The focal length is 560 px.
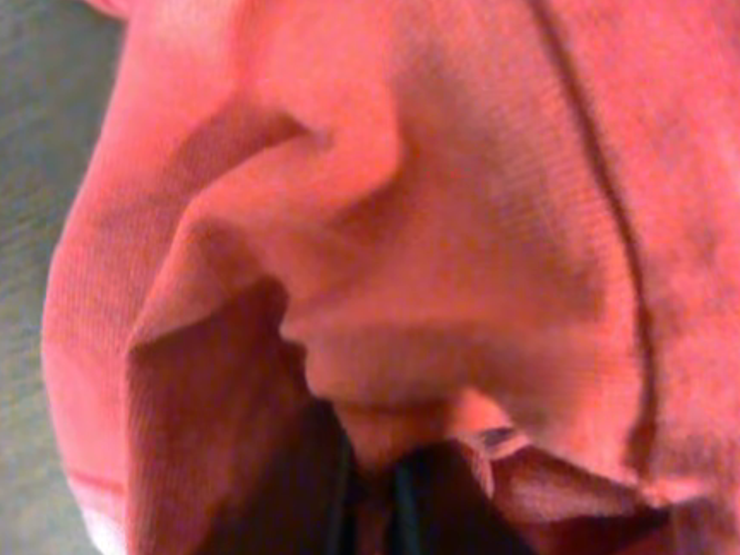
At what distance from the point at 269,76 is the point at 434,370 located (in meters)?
0.066

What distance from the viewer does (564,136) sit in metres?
0.109

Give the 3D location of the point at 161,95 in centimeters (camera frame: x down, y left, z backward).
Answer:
(-3.6, 4.1, -11.0)

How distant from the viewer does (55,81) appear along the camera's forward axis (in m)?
0.148

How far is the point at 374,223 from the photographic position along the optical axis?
0.105 metres

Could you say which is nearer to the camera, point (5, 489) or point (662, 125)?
point (662, 125)

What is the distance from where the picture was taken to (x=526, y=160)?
0.110 m

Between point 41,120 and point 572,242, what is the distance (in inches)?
5.52

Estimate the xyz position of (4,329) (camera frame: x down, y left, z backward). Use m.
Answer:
(0.015, 0.106, -0.160)

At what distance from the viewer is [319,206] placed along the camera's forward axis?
102mm

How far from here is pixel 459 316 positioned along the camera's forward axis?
10.5 centimetres

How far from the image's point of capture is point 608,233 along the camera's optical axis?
111mm

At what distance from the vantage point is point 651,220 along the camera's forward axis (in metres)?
0.111

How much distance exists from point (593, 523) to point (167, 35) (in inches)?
5.50

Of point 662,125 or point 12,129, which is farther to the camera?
point 12,129

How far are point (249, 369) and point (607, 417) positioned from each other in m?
0.073

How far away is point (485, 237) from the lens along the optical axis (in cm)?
11.0

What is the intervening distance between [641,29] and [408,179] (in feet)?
0.180

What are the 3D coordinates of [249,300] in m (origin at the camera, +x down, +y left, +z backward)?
(0.004, 0.023, -0.104)

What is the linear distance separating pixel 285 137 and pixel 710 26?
0.289 ft

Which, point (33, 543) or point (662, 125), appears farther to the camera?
point (33, 543)
